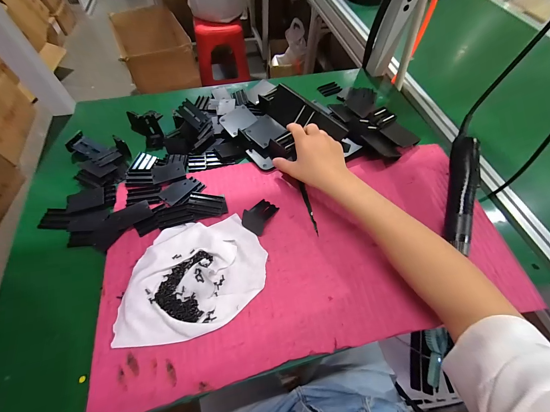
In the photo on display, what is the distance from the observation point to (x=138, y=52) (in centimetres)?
152.4

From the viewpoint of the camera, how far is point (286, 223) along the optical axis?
15.26 inches

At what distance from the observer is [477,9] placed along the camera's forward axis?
42.52 inches

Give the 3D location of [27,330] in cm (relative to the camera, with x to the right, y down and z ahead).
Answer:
(-33.3, 16.7, 31.9)

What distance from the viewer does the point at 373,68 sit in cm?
61.5

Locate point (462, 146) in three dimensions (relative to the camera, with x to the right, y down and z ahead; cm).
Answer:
(30.9, -9.8, 39.2)

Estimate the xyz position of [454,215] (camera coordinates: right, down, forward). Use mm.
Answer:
(278, 15, 370)

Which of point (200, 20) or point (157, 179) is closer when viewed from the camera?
point (157, 179)

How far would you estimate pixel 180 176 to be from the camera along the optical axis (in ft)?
1.377

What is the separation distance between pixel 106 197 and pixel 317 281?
366 millimetres

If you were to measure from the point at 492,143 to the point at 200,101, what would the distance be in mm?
1389

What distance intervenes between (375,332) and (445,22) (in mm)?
1723

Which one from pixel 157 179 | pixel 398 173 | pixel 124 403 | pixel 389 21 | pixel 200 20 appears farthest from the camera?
pixel 200 20

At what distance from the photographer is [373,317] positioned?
12.79 inches

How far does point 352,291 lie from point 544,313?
0.354 m

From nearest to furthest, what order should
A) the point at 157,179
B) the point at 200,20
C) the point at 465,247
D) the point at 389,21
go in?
the point at 465,247
the point at 157,179
the point at 389,21
the point at 200,20

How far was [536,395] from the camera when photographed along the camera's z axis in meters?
0.178

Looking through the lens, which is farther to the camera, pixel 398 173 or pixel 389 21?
pixel 389 21

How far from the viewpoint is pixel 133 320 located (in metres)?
0.303

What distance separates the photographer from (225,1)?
1334 mm

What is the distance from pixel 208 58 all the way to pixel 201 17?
218mm

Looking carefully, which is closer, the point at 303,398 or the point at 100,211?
the point at 100,211

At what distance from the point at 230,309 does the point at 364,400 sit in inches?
11.12
